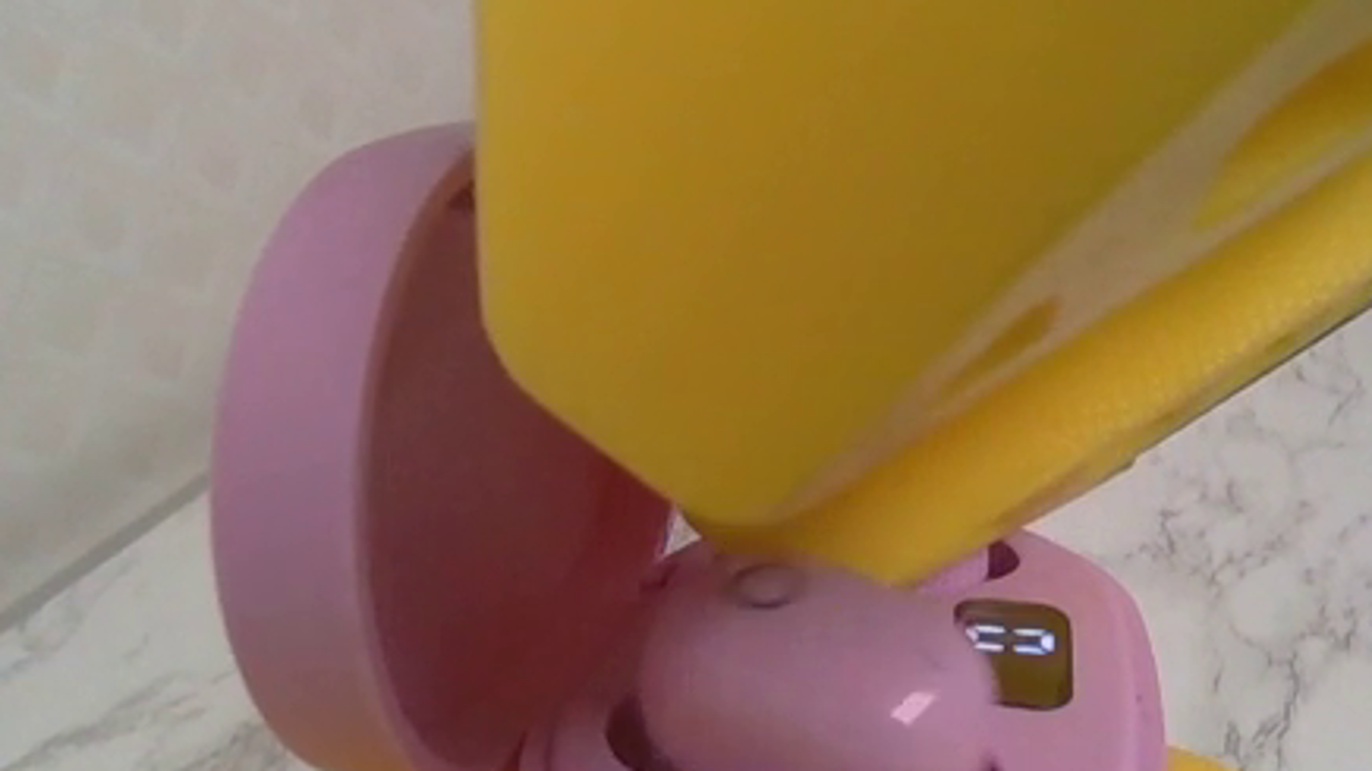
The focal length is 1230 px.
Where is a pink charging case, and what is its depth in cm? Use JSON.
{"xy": [445, 577], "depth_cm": 7.9}
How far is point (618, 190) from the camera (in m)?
0.045
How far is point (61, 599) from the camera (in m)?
0.519
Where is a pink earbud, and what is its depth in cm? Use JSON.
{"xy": [822, 697], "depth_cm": 6.5}
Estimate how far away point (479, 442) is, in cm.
8.5
